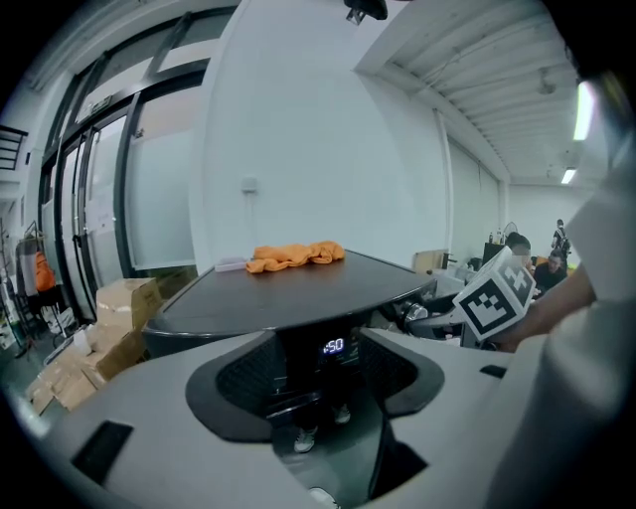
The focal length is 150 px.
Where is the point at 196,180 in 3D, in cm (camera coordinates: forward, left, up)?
(69.5, 72.1, 44.9)

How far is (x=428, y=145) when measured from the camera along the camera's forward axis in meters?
1.178

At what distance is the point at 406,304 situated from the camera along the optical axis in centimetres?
25.7

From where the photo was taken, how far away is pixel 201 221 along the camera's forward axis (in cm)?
75.1

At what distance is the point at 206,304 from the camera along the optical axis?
0.794ft

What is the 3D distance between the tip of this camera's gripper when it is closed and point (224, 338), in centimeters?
15.7

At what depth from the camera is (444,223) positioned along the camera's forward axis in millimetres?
1412

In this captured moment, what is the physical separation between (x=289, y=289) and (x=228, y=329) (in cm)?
14.8

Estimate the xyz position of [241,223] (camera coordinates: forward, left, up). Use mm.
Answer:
(847, 459, 199)

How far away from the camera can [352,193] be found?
101.8 centimetres

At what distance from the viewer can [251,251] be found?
89.4 centimetres

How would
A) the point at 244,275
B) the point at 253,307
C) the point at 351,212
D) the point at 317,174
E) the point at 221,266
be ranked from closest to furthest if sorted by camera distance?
1. the point at 253,307
2. the point at 244,275
3. the point at 221,266
4. the point at 317,174
5. the point at 351,212

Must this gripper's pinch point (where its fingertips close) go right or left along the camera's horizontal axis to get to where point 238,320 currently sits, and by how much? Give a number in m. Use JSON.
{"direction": "left", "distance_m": 0.126}

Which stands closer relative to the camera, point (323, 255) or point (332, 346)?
point (332, 346)

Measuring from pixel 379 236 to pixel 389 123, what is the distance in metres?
1.029

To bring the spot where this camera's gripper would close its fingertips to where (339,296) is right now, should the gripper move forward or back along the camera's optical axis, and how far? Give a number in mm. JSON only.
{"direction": "forward", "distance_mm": 159}

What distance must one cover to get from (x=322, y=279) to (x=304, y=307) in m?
0.123

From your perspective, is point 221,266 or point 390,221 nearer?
point 221,266

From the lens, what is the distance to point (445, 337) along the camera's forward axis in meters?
0.171

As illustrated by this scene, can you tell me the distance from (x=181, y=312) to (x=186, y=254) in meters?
1.200

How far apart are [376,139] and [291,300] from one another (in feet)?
4.449

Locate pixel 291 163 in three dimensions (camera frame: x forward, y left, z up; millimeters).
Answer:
(865, 166, 590)

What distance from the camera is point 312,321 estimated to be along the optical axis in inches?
7.87

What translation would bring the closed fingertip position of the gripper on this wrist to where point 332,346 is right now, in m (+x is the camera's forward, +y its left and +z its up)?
(0.098, -0.014, -0.085)

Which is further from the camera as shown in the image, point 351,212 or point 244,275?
point 351,212

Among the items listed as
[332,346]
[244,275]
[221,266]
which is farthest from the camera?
[221,266]

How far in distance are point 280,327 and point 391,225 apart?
4.034ft
